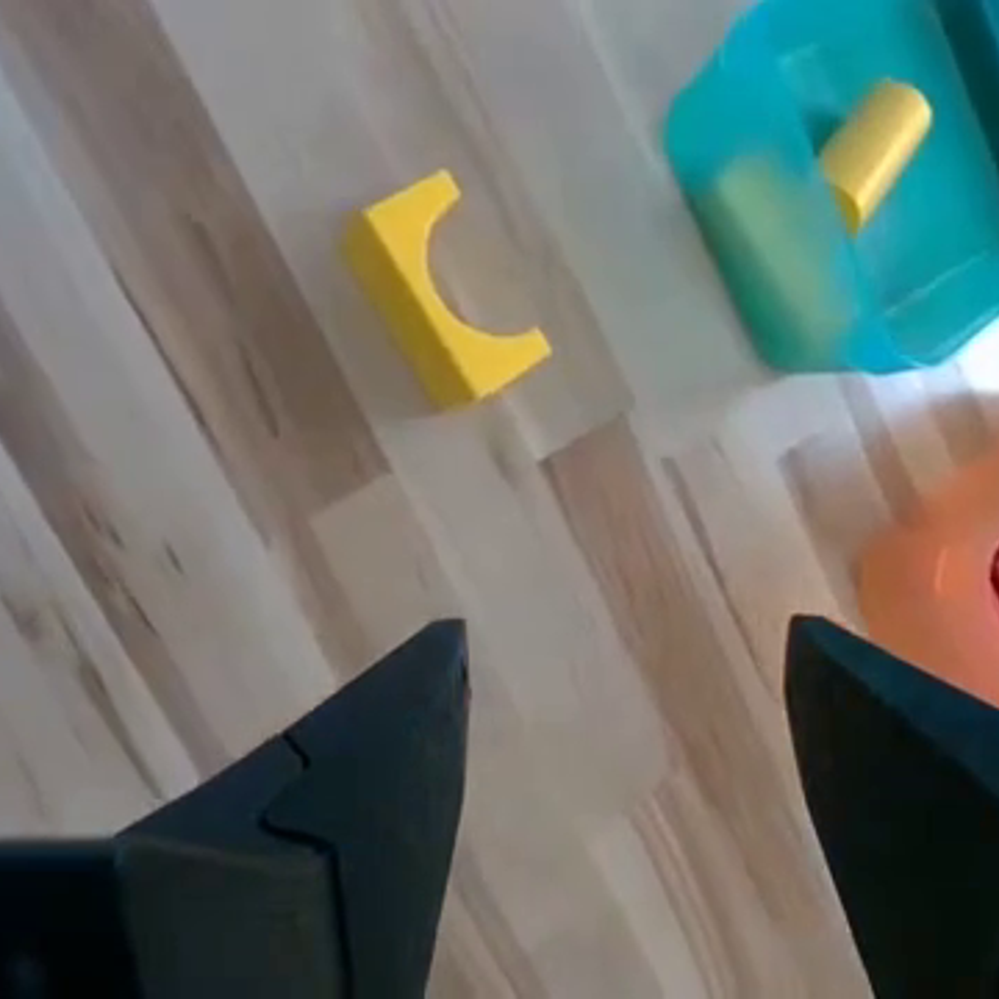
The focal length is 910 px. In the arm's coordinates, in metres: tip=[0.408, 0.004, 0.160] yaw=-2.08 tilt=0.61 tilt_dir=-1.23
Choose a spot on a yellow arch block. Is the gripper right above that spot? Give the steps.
Yellow arch block: at (470, 362)
Spot straight below the gripper: (348, 610)
Error right in the image ≈ 0.026 m
Error up in the image ≈ 0.071 m
Image right, in the arm's axes = (cos(yaw), sin(yaw)) = (cos(-2.08), sin(-2.08)) = (-0.487, -0.873)
Image up, in the arm's axes = (-sin(yaw), cos(yaw)) = (0.873, -0.487)
Move = error right × image right + error up × image up = 0.026 × (-0.487, -0.873) + 0.071 × (0.873, -0.487) = (0.049, -0.057) m
New position = tip + move = (0.408, 0.004) + (0.049, -0.057) = (0.457, -0.053) m
Length of the move = √(0.049² + (-0.057)²) = 0.075 m
Lined up (within 0.02 m)? 0.075 ≥ 0.02, so no
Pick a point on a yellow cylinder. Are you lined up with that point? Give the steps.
Yellow cylinder: at (872, 148)
Spot straight below the gripper: (348, 610)
Error right in the image ≈ 0.182 m
Error up in the image ≈ 0.169 m
Image right, in the arm's axes = (cos(yaw), sin(yaw)) = (cos(-2.08), sin(-2.08)) = (-0.487, -0.873)
Image up, in the arm's axes = (-sin(yaw), cos(yaw)) = (0.873, -0.487)
Move = error right × image right + error up × image up = 0.182 × (-0.487, -0.873) + 0.169 × (0.873, -0.487) = (0.059, -0.241) m
New position = tip + move = (0.408, 0.004) + (0.059, -0.241) = (0.467, -0.237) m
Length of the move = √(0.059² + (-0.241)²) = 0.248 m
Lined up (within 0.02 m)? 0.248 ≥ 0.02, so no
